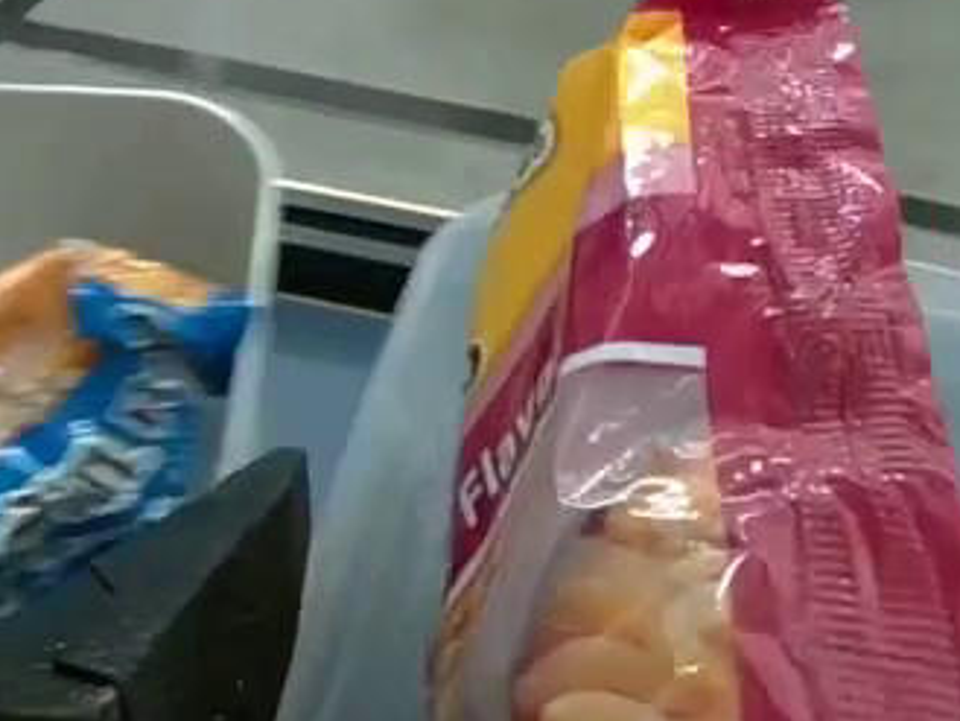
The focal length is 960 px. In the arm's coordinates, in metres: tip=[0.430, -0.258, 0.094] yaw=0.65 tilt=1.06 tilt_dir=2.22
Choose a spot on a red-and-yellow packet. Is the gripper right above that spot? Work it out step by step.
Red-and-yellow packet: at (701, 401)
Spot straight below the gripper: (550, 494)
Offset right in the picture: about 0.009 m
Offset up in the picture: about -0.013 m (as if seen from straight overhead; perspective puts the point's pixel above the landing spot)
Picture right, in the arm's axes = (cos(yaw), sin(yaw)) = (cos(0.65), sin(0.65)) = (0.796, 0.605)
Picture up, in the arm's axes = (-sin(yaw), cos(yaw)) = (-0.605, 0.796)
Move = offset right * picture right + offset up * picture up = 0.009 * (0.796, 0.605) + (-0.013) * (-0.605, 0.796) = (0.015, -0.005) m
New position = tip + move = (0.430, -0.258) + (0.015, -0.005) = (0.445, -0.263) m
Distance to move = sqrt(0.015^2 + (-0.005)^2) = 0.016 m
Lined up (within 0.02 m)? 0.016 < 0.02, so yes
